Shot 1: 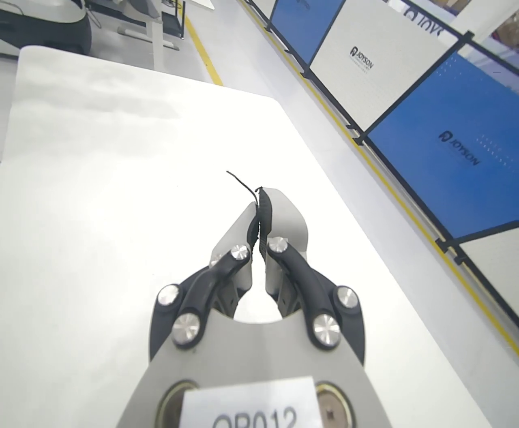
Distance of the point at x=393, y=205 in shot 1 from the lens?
~179.4cm.
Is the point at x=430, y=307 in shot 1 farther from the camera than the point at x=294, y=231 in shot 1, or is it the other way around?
The point at x=430, y=307 in shot 1.
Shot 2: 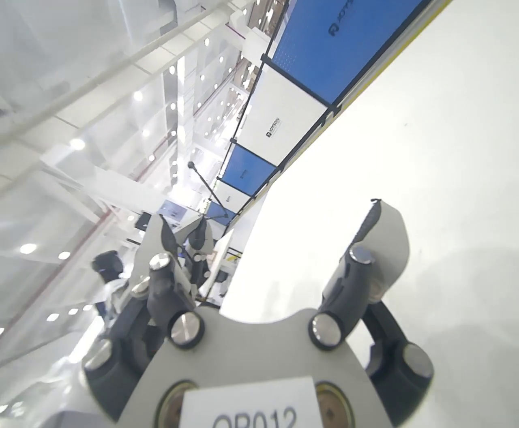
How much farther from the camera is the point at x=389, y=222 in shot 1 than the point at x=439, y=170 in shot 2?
144.7cm.
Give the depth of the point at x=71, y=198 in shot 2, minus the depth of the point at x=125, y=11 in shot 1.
476.4cm.
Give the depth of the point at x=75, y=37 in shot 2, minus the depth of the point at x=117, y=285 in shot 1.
385.0cm.
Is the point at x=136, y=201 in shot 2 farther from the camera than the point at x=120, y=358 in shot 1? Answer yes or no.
Yes.
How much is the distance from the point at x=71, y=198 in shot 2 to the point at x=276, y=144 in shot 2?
~601.2cm.
